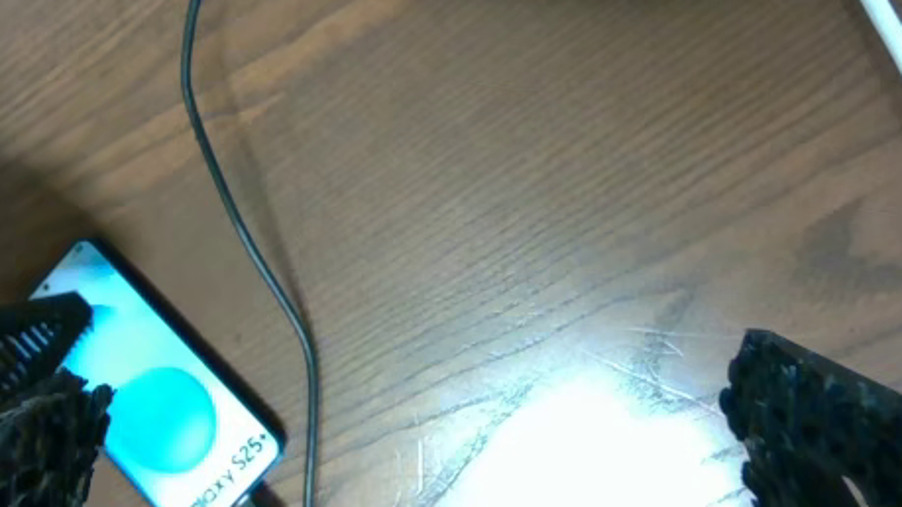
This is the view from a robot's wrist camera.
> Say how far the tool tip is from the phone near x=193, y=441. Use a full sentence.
Measured at the fingertips, my distance to the phone near x=193, y=441 is 0.270 meters.
